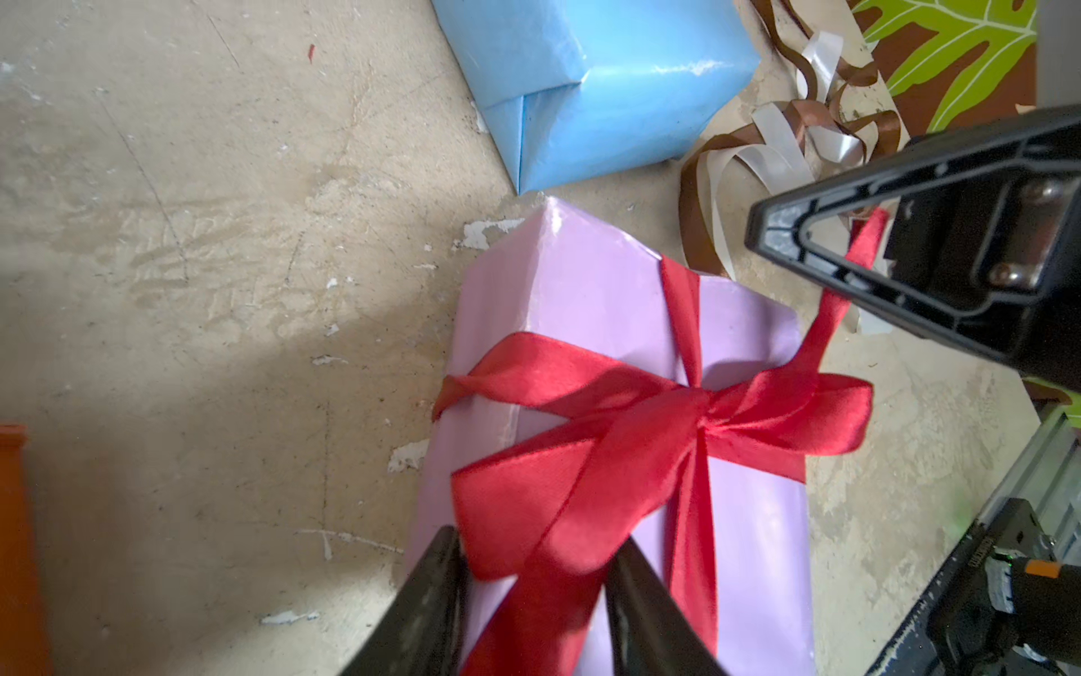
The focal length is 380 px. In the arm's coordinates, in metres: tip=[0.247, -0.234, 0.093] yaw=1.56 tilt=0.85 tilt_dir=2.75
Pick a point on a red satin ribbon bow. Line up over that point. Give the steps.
Red satin ribbon bow: pixel (702, 412)
Spot straight below the gripper: (538, 548)
Gap right in the image ≈ 0.044 m
Gap up in the image ≈ 0.032 m
Image right, in the arm's axes = (cos(yaw), sin(yaw)) = (cos(1.56), sin(1.56)) = (0.011, 1.000)
Image up, in the arm's axes = (-sin(yaw), cos(yaw)) = (-1.000, 0.011)
Move = gap right × image right + gap up × image up = 0.044 × (0.011, 1.000) + 0.032 × (-1.000, 0.011) = (-0.032, 0.044) m
Target = tip + move = (0.247, -0.234) + (-0.032, 0.044) = (0.215, -0.190) m
Length of the move = √((-0.032)² + 0.044²) = 0.054 m
Lined up before moving (within 0.02 m)? 0.054 ≥ 0.02, so no
